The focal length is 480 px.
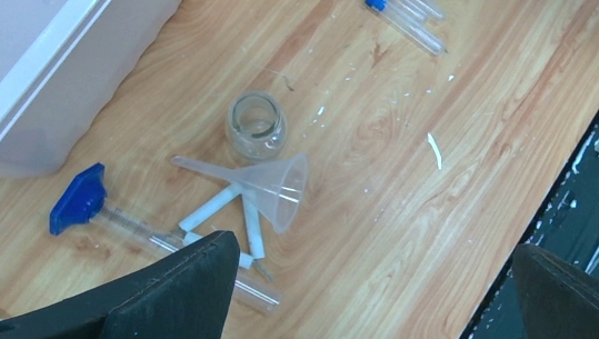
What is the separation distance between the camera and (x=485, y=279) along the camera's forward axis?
1.309 ft

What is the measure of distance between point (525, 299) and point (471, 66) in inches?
13.75

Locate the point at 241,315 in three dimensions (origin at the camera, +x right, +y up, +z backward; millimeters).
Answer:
(-44, -115, -384)

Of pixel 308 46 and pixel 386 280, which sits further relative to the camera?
pixel 308 46

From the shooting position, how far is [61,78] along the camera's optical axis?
30.1 centimetres

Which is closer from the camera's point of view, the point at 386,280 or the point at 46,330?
the point at 46,330

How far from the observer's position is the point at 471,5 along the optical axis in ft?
1.459

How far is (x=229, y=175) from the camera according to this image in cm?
38.6

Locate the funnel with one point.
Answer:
(275, 188)

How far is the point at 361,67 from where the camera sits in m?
0.427

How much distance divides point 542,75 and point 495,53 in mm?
53

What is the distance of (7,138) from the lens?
29.0 cm

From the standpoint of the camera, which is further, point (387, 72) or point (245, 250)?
point (387, 72)

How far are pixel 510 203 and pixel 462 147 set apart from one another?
0.068 m

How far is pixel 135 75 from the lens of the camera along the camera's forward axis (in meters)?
0.413

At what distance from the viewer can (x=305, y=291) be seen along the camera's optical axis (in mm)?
390

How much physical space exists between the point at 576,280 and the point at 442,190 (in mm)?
320

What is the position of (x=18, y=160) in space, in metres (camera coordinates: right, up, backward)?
(-0.170, 0.005, -0.324)

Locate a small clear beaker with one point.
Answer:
(257,125)
